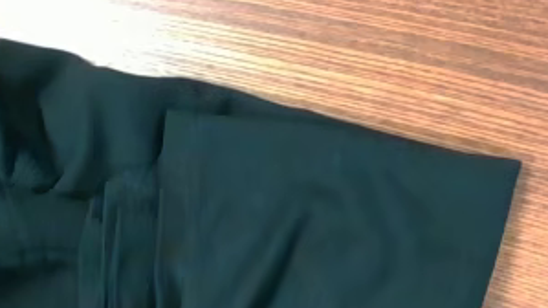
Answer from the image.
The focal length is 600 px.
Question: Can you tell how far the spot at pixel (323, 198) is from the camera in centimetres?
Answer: Around 28.1 cm.

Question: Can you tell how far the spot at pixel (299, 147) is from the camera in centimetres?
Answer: Around 28.8 cm.

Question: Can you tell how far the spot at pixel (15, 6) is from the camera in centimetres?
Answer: Around 33.8 cm.

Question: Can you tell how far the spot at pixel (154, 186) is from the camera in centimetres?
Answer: Around 29.7 cm.

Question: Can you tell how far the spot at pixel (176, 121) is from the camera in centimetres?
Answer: Around 30.2 cm.

